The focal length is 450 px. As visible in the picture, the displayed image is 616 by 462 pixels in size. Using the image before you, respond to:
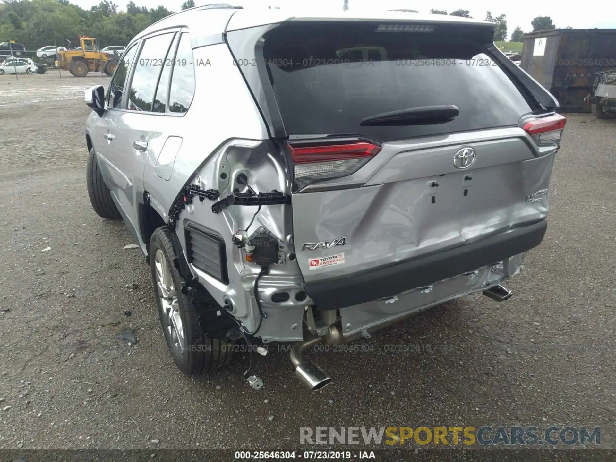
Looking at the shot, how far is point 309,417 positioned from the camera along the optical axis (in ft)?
8.26

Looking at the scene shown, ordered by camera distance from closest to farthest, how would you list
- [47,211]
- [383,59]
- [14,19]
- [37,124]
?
[383,59] → [47,211] → [37,124] → [14,19]

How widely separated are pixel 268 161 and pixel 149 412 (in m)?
1.65

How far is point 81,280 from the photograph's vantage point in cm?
409

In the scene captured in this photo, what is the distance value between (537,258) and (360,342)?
7.19ft

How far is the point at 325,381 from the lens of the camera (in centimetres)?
216

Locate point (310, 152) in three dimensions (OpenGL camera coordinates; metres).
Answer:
(0.01, 0.32, -1.84)

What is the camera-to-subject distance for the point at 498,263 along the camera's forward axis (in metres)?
2.66

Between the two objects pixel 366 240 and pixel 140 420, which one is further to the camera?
pixel 140 420

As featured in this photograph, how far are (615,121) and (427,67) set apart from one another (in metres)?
12.5

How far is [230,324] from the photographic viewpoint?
8.17 ft

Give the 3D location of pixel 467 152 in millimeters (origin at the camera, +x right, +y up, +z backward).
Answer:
(767, 379, -2166)

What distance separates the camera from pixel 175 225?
256 cm

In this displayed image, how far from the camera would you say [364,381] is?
278cm

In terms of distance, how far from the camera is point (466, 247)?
7.68 feet

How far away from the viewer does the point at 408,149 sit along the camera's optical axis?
6.57ft

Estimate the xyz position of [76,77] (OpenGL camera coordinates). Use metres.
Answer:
(-16.45, 10.87, -31.94)

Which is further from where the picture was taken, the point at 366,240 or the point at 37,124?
the point at 37,124

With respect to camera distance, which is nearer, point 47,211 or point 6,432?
point 6,432

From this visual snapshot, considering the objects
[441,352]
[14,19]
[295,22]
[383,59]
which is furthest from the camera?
[14,19]

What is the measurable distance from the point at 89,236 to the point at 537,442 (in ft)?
15.5

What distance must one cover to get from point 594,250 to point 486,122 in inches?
112

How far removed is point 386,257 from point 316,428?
106cm
